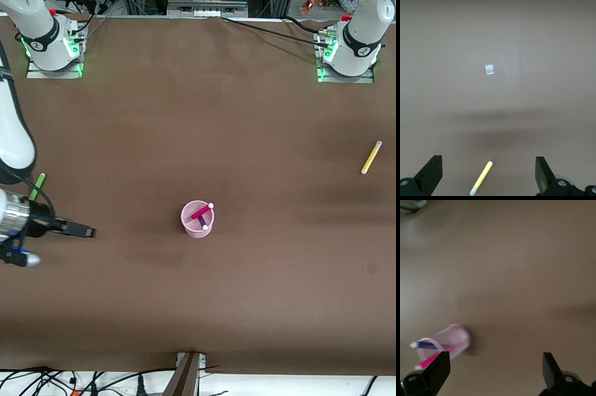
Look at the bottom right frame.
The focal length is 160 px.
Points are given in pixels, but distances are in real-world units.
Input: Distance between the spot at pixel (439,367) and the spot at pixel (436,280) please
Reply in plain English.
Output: ~37.4 cm
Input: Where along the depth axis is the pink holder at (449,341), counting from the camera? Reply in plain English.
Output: 42.3 cm, roughly.
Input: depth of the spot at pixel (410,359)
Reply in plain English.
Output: About 65.7 cm from the camera.
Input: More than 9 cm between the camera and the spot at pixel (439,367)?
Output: yes
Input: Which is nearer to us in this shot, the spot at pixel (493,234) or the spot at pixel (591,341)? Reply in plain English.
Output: The spot at pixel (591,341) is closest.
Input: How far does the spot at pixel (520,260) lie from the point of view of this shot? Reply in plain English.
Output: Close to 32.9 cm.
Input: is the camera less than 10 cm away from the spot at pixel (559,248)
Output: no
